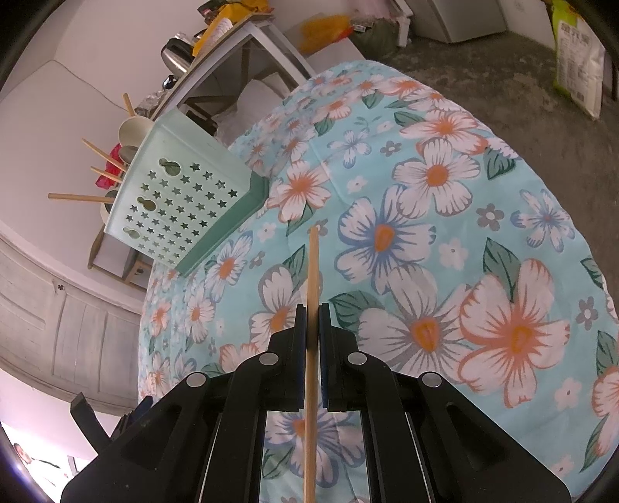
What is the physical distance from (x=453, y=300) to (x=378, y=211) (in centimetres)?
7.5

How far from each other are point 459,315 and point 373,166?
0.125 m

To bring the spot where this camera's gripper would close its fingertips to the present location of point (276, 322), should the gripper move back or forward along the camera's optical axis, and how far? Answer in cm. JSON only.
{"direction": "forward", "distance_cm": 2.5}

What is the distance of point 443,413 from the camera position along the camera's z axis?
50mm

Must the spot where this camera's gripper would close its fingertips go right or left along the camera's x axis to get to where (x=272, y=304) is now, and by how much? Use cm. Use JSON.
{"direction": "left", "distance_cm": 3.2}

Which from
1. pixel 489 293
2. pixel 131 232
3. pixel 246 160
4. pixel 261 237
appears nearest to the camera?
pixel 489 293

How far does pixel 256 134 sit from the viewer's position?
354 millimetres

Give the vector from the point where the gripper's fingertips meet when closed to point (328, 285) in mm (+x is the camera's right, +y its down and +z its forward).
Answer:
(7, -18, 17)

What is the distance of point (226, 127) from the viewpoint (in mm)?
1112

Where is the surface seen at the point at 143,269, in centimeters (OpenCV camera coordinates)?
(-108.7, 9.6, 121.0)

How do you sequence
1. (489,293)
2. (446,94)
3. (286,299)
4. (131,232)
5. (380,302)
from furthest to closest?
(446,94) → (131,232) → (286,299) → (380,302) → (489,293)

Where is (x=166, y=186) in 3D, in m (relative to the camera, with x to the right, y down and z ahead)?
(-0.151, -0.068, 0.199)

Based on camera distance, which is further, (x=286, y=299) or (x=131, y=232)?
(x=131, y=232)

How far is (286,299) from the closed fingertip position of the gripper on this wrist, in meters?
0.037

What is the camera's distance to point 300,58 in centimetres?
94.1

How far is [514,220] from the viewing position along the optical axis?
3.93 inches

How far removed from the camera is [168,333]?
260 millimetres

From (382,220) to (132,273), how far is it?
5.012 ft

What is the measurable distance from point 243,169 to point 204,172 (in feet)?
0.157

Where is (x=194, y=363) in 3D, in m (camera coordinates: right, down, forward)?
(-0.120, 0.108, 0.196)

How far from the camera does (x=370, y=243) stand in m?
0.145

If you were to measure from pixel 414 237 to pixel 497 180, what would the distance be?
7.1 centimetres

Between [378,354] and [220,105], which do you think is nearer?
[378,354]

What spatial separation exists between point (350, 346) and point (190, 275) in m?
0.255

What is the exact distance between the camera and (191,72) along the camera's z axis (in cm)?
54.8

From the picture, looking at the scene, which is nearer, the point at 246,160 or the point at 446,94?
the point at 246,160

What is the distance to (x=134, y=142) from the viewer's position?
0.588 ft
